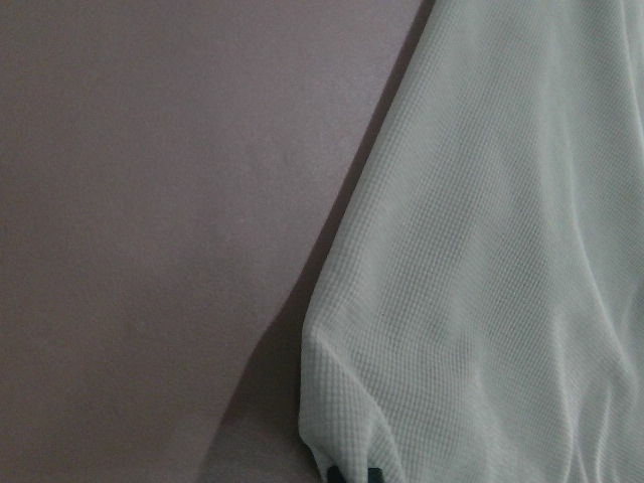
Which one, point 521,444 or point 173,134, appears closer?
point 173,134

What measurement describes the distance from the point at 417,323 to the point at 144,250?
10.8 centimetres

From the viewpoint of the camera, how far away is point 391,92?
198mm

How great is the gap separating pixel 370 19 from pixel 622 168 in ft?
0.629

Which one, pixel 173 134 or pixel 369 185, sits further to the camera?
pixel 369 185

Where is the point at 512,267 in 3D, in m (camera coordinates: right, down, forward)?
(0.091, 0.011, 0.225)

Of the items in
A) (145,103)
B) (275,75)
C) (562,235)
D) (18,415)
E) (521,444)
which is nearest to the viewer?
(18,415)

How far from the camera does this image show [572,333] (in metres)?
0.249

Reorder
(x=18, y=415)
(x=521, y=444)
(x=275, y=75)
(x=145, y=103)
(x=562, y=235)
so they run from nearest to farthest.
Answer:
(x=18, y=415) < (x=145, y=103) < (x=275, y=75) < (x=521, y=444) < (x=562, y=235)

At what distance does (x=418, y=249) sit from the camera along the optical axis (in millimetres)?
194

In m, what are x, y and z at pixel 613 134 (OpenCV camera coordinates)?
(0.175, -0.066, 0.281)

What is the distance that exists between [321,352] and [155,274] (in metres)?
0.060

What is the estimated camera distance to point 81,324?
13.2 cm

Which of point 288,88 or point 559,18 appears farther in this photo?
point 559,18

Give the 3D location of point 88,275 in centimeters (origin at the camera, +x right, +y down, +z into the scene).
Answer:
(-6.7, 0.9, 13.3)

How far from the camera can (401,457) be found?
17.6 centimetres

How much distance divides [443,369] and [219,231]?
4.29 inches

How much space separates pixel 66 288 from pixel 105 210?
0.95 inches

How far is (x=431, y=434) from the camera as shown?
0.609ft

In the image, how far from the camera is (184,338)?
14.7 cm

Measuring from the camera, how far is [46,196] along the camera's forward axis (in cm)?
12.8

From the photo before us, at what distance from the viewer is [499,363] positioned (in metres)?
0.217

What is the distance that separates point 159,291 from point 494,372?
15.4 cm
